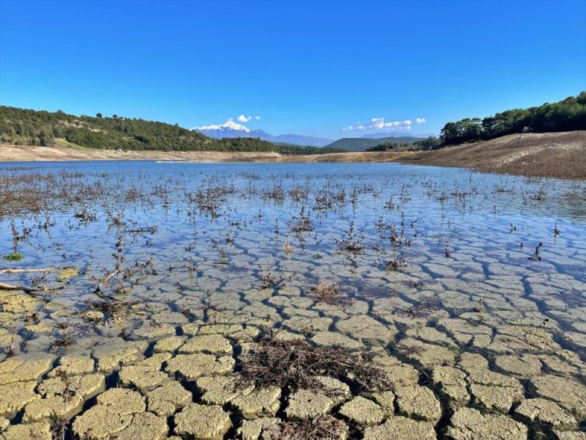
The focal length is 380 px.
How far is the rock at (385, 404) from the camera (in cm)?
422.7
